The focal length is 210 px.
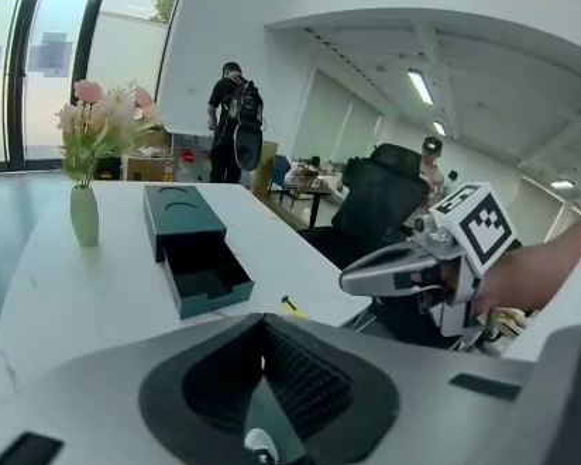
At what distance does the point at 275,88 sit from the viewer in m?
2.898

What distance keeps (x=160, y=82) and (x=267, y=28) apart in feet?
5.640

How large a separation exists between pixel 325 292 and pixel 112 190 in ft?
2.248

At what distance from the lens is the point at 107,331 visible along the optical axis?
22.8 cm

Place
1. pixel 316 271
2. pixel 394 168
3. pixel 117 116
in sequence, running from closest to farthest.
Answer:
1. pixel 117 116
2. pixel 316 271
3. pixel 394 168

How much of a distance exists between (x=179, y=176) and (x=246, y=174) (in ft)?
2.548

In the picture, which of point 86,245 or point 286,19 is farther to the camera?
point 286,19

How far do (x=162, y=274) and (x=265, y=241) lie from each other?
28.9 cm

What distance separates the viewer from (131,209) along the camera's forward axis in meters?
0.485

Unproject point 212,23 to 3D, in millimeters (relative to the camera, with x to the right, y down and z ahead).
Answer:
(-904, -2609, 1803)

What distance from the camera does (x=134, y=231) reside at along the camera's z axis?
1.385 feet

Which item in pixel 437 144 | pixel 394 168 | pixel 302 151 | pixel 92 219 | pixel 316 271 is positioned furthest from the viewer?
pixel 302 151

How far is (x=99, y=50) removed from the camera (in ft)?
4.319

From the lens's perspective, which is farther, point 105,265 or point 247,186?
point 247,186

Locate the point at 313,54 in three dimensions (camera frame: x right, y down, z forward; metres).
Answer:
(0.485, -3.025, 2.935)

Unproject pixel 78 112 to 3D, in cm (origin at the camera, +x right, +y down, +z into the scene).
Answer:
(-31.3, -17.5, 19.3)

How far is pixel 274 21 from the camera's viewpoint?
6.877 ft

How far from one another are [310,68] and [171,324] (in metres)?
4.118

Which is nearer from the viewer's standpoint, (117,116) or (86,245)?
(117,116)

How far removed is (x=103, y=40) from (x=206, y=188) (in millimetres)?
2726

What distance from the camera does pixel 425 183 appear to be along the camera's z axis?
118.8 centimetres

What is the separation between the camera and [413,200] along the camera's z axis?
122.4cm

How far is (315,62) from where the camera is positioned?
10.022 feet
